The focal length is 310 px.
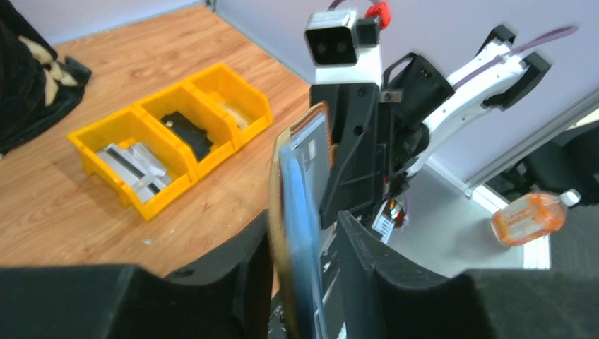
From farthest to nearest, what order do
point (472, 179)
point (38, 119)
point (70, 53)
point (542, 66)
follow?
point (472, 179), point (70, 53), point (38, 119), point (542, 66)

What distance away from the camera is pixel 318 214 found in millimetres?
201

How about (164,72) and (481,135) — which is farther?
(481,135)

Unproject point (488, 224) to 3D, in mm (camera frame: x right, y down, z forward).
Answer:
(526, 148, 867)

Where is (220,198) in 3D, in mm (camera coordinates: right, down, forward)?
(-168, 52, 603)

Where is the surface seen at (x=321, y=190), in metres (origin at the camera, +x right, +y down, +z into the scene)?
(0.011, 0.012, 0.205)

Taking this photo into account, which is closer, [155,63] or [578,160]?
[155,63]

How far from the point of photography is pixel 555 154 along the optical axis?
2.17 metres

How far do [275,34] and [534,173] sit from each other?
1.97 meters

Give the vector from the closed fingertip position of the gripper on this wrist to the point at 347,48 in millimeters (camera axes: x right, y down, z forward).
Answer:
(36, -121, 102)

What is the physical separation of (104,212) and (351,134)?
47.4 centimetres

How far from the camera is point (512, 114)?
30.09 inches

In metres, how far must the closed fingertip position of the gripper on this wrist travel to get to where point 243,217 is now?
0.47

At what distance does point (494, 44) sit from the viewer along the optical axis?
425mm

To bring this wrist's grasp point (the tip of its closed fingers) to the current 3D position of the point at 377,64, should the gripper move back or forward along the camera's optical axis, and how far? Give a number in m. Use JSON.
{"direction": "forward", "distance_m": 0.108}

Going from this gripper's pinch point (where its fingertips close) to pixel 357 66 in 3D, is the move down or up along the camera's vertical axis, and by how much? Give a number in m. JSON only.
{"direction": "up", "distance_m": 0.109}

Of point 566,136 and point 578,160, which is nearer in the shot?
point 578,160

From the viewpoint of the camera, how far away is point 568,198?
719 millimetres

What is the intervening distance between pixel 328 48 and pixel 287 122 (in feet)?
1.79

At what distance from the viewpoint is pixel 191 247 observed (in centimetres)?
53.1

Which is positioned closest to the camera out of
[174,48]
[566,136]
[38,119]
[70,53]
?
[38,119]

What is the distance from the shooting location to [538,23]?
64.1 centimetres

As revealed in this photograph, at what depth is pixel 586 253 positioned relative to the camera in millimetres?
2492

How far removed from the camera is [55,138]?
547mm

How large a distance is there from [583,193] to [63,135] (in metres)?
2.67

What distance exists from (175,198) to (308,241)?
1.705 ft

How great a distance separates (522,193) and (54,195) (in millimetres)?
2705
